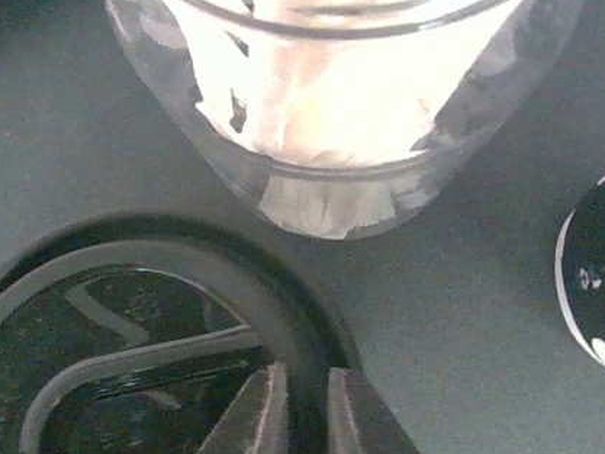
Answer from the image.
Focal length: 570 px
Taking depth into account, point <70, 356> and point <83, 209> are 3.0 inches apart.
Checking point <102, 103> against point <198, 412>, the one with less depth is point <198, 412>.
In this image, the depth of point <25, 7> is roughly 7.2 inches.
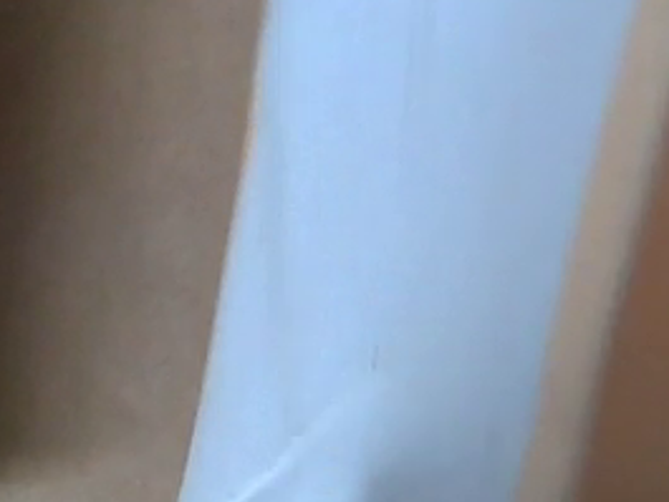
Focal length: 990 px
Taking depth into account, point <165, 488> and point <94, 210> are 2.0 inches apart.
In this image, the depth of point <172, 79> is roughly 6.7 inches.
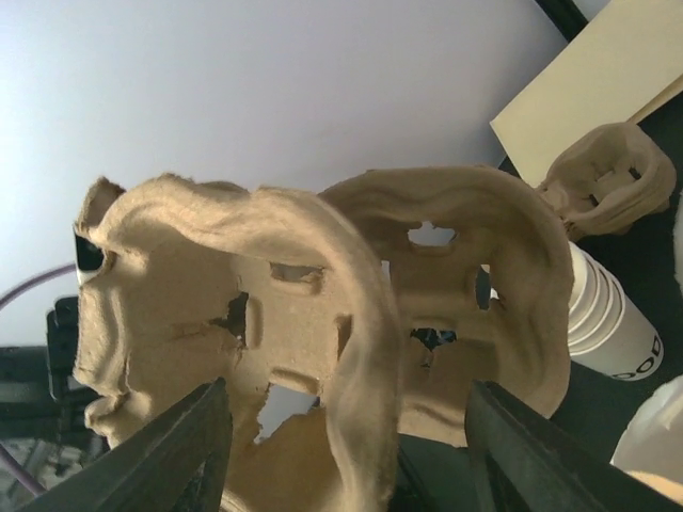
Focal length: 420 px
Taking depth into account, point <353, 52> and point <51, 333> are 21.9 inches apart.
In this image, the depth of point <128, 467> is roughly 2.4 inches.
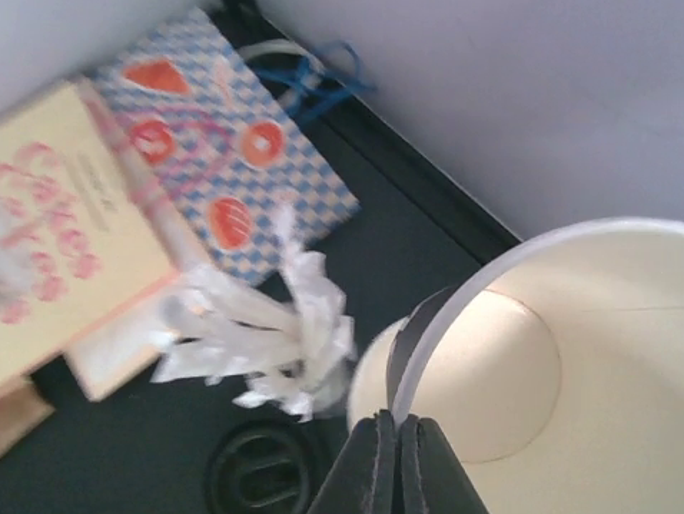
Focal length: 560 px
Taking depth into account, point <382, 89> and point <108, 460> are 15.8 inches apart.
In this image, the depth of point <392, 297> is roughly 19.0 inches.
